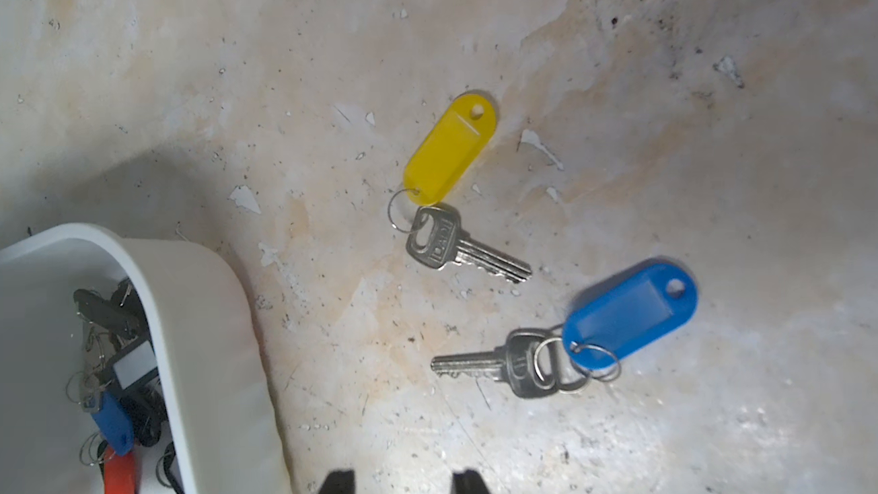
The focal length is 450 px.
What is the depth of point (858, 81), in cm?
14.0
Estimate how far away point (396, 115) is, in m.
0.20
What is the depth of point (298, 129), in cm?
21.5
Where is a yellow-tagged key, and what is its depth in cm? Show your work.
Position in the image: (461, 134)
Endpoints: (429, 133), (469, 164)
Span in the image = sqrt((469 - 429)^2 + (164 - 133)^2) = 51 px
Actual span ≈ 2.1 cm
Depth = focal length * actual span / span in the image = 450 * 2.1 / 51 = 18.5 cm
